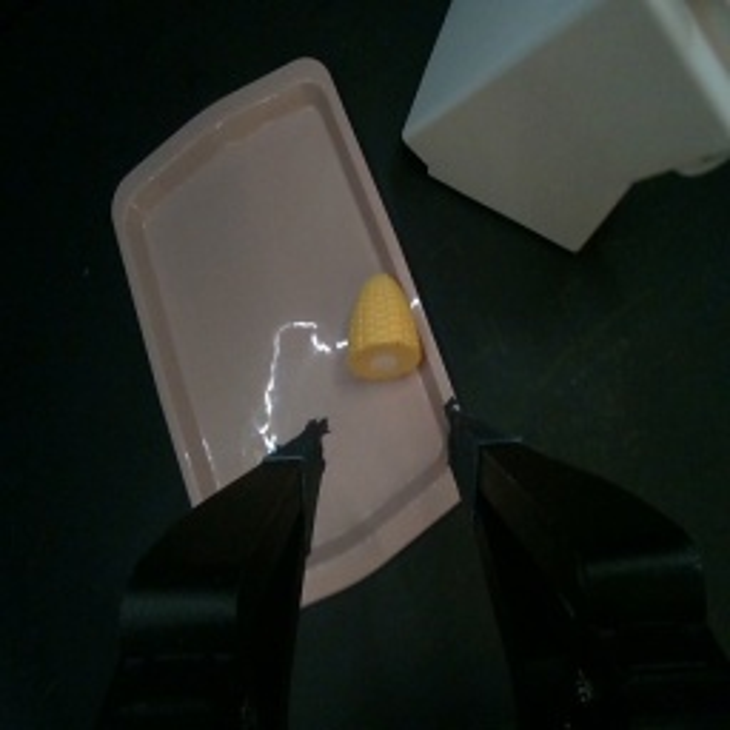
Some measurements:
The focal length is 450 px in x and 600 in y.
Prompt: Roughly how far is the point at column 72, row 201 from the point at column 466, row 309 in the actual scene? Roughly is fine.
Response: About 9 inches.

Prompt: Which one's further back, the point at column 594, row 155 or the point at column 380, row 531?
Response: The point at column 380, row 531.

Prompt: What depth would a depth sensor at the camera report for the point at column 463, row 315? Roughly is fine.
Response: About 9 inches.

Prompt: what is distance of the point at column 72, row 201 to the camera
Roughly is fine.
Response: About 11 inches.

